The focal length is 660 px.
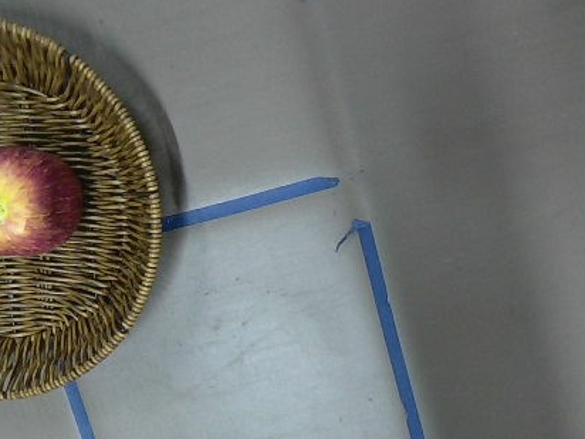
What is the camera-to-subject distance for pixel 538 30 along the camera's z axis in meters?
0.425

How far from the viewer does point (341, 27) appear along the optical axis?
1.433 ft

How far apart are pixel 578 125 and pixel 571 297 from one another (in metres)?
0.116

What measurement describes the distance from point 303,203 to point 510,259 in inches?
5.78

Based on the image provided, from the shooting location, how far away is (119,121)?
1.383ft

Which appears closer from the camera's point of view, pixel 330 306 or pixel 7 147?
pixel 7 147

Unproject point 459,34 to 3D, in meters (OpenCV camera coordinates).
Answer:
(0.109, -0.120, 0.430)

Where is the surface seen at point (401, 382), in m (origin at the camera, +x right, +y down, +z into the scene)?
(0.077, 0.115, 0.454)

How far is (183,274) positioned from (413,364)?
0.173m

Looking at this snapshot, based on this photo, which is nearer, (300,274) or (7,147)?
(7,147)

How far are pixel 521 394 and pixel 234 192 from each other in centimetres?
24.5

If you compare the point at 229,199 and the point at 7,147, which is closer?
the point at 7,147

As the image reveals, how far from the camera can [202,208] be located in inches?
17.98

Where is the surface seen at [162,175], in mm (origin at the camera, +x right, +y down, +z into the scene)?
(-88, -30, 457)

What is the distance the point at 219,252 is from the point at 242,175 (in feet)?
0.181

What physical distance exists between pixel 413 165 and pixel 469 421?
0.608 ft

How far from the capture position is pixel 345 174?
445 millimetres

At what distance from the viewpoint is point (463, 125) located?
0.434 metres

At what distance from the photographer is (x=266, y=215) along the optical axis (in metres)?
0.453

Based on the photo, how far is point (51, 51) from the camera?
1.376 feet

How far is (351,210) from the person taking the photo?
44.7 centimetres
